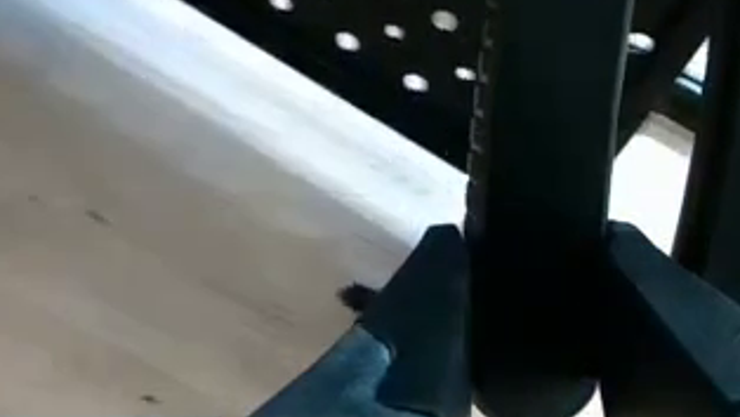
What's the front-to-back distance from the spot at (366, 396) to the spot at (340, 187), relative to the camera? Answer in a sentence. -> With the spot at (366, 396) set to zero depth, the spot at (340, 187) sits at 18.4 cm.
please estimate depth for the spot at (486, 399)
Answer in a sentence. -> The image puts the spot at (486, 399) at a depth of 9.7 cm.
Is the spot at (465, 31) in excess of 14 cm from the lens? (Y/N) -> Y
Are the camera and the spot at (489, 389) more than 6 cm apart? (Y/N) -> Y
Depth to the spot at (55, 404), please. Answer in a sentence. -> Along the camera's viewing axis, the spot at (55, 404) is 17.6 cm out.
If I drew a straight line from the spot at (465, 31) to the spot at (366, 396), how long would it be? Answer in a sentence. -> From the spot at (465, 31) to the spot at (366, 396) it is 17.1 cm.
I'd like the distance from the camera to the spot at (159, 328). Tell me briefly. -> The depth of the spot at (159, 328) is 19.5 cm.
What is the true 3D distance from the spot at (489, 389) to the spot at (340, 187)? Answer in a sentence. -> Between the spot at (489, 389) and the spot at (340, 187), the distance is 15.6 cm.
